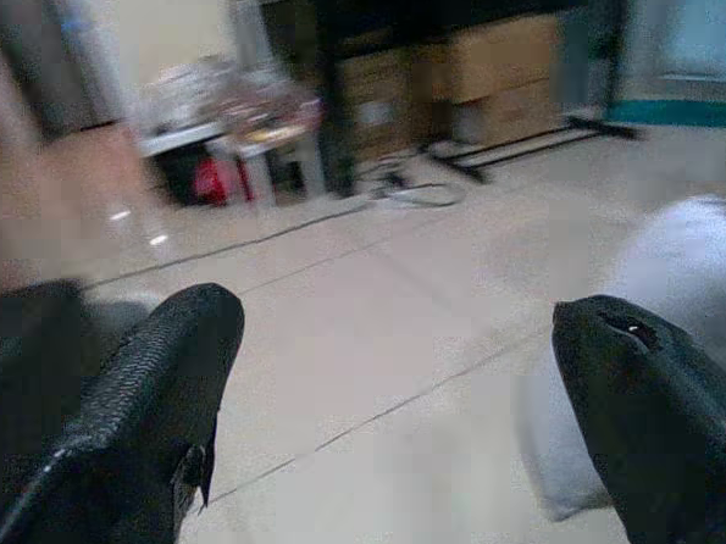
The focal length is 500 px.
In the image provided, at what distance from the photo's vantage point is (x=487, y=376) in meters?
0.884

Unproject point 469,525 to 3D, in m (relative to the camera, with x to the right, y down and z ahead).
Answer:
(0.140, 0.332, 0.650)

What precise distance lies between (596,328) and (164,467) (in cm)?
7.1

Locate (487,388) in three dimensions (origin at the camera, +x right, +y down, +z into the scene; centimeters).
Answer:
(21.5, 20.1, 86.0)

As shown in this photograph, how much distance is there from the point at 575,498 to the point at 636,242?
334mm

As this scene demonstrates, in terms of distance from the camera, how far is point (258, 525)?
2.316 feet

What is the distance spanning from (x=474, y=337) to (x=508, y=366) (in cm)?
10.1

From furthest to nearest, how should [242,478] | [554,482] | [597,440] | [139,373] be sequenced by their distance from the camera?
[242,478], [554,482], [597,440], [139,373]

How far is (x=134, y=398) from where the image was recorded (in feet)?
0.207

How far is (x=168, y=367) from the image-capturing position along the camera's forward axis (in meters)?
0.065

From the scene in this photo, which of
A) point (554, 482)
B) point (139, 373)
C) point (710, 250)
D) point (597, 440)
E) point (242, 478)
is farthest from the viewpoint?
point (242, 478)

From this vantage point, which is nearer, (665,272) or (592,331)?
(592,331)

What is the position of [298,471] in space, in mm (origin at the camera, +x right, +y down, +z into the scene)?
(-100, 312, 775)

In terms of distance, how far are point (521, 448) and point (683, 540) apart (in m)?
0.745

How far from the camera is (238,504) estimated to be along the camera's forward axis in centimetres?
74.1

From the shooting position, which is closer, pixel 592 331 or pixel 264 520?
pixel 592 331

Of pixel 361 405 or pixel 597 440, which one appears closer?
pixel 597 440

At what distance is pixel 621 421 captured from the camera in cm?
7.6

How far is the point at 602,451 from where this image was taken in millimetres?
83

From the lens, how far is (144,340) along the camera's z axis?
2.98 inches

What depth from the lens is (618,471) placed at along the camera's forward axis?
0.078 m

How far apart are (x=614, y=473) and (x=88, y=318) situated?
2.927 feet
